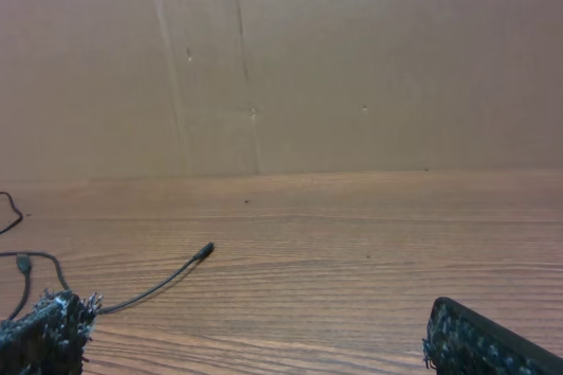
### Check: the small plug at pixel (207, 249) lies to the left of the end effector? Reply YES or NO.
YES

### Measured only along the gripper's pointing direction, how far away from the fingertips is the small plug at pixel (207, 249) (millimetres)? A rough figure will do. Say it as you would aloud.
Two hundred ninety-eight millimetres

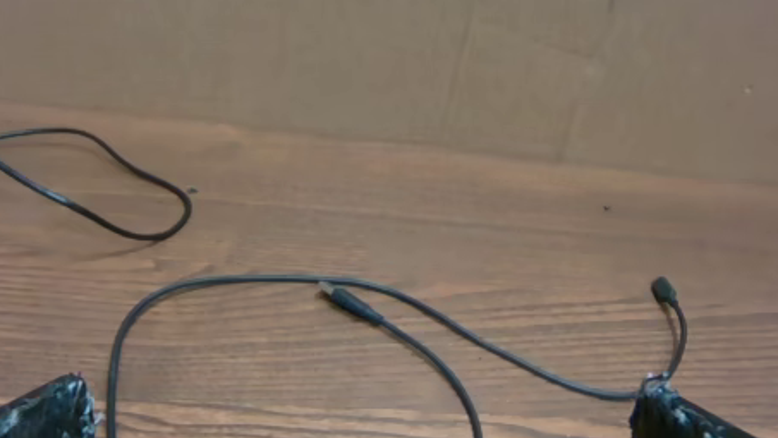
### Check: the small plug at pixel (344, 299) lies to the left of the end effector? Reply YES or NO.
YES

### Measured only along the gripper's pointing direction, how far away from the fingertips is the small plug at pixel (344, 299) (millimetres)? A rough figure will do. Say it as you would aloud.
Two hundred thirty-eight millimetres

